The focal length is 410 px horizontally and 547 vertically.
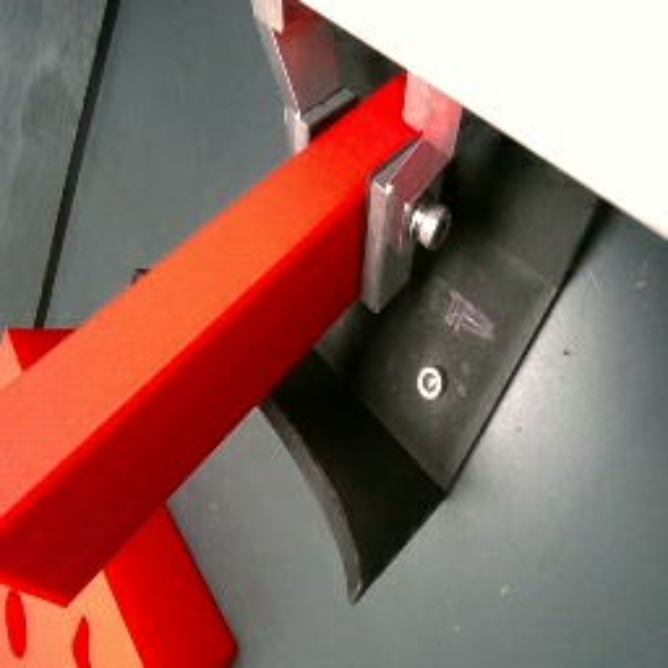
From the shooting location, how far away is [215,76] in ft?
0.784

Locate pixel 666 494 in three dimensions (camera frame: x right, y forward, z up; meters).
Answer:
(0.108, 0.128, -0.037)

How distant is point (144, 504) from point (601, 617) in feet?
0.495

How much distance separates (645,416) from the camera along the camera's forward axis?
131mm

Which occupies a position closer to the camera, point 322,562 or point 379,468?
point 379,468

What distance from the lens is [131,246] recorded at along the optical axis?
287mm

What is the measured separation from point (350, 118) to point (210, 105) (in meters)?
0.136

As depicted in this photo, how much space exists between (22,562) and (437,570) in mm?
143

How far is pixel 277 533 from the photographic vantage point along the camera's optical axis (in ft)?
0.707

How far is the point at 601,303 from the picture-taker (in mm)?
137

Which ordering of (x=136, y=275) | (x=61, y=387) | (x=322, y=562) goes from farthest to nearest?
1. (x=322, y=562)
2. (x=136, y=275)
3. (x=61, y=387)

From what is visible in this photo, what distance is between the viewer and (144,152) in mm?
278

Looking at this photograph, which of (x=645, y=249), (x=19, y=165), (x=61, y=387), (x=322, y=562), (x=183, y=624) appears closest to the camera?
(x=61, y=387)

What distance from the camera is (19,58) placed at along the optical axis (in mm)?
290

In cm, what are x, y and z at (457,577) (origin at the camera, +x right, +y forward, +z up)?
(5.3, 16.4, -7.3)

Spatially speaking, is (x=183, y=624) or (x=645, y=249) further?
(x=183, y=624)

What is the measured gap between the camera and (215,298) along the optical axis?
0.108 metres

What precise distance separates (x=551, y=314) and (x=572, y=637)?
8.6cm

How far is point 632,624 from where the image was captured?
0.133 metres

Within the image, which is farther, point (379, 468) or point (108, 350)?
point (379, 468)

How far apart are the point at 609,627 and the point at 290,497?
0.446ft

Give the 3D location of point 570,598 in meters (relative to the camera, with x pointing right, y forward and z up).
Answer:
(0.086, 0.142, -0.069)

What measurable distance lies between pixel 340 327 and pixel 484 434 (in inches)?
2.71
